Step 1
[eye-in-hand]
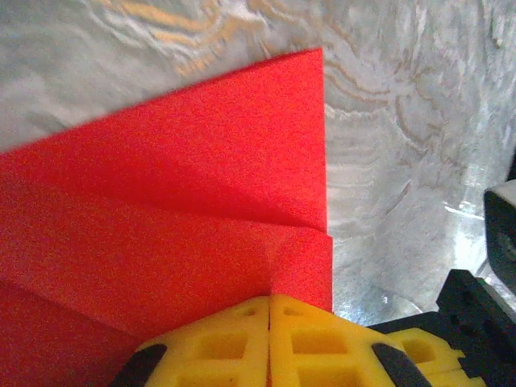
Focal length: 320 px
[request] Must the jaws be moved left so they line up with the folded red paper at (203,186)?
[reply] yep
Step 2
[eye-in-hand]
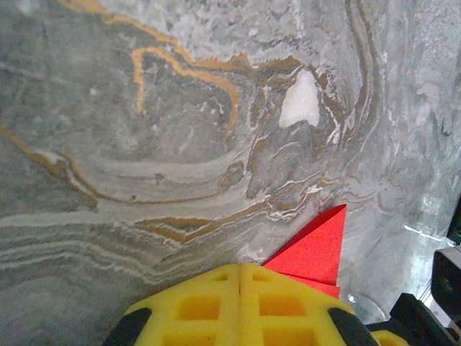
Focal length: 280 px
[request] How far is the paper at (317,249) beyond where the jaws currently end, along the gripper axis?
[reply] 2.5 cm
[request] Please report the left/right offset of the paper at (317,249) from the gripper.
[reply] right: 3.3 cm
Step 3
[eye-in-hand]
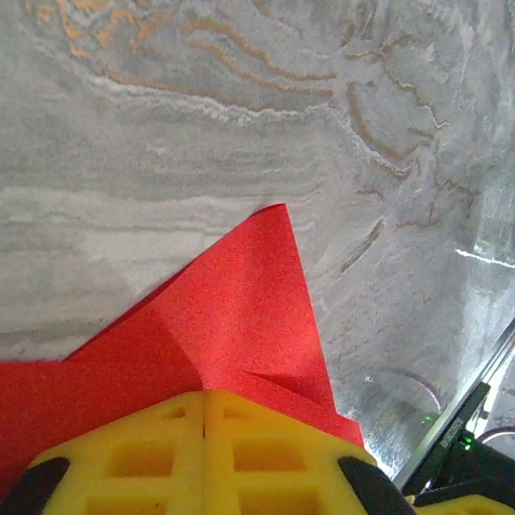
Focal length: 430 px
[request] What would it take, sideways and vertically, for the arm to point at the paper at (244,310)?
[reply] right: 0.9 cm and up: 2.2 cm
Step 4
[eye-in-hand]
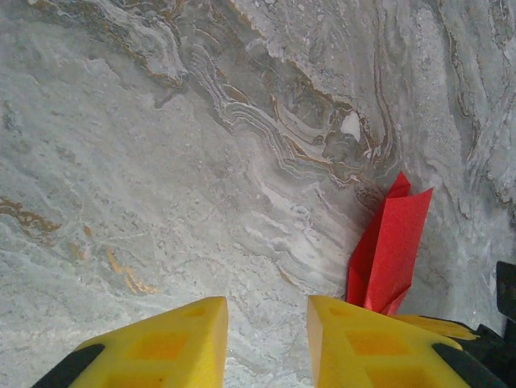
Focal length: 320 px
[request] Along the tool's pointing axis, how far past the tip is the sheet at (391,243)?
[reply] 14.2 cm
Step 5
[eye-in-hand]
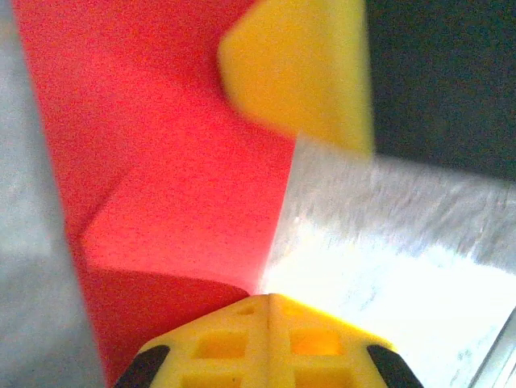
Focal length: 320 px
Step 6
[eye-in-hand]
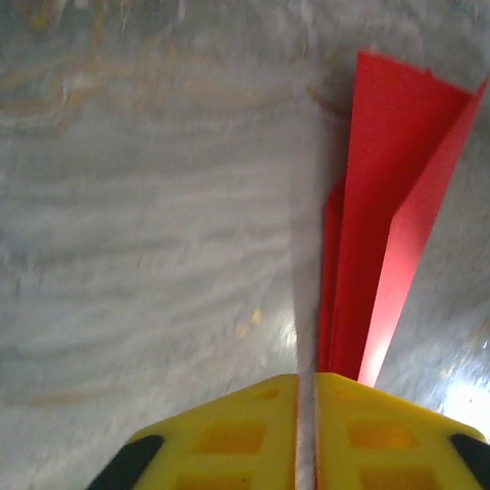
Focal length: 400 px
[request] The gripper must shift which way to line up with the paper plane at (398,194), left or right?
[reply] right
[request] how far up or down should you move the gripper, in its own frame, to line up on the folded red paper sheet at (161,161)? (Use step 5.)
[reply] up: 4.7 cm
